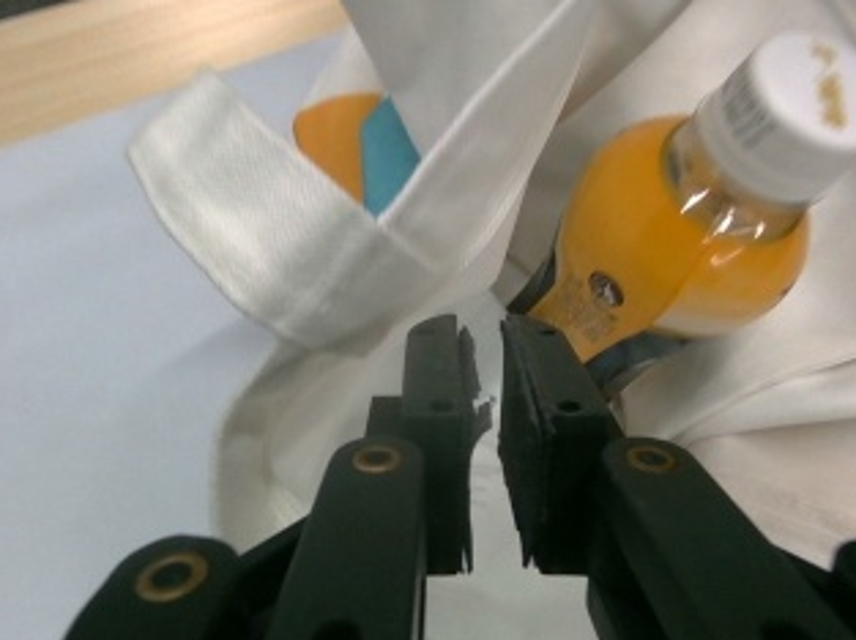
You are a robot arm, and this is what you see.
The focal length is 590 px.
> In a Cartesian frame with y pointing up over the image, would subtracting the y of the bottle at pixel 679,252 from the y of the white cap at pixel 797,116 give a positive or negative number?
Positive.
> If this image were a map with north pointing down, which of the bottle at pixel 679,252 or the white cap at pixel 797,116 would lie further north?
The bottle.
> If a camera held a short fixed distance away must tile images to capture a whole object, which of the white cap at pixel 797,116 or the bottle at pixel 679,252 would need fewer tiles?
The white cap.
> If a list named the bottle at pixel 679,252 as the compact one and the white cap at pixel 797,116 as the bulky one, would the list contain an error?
Yes.
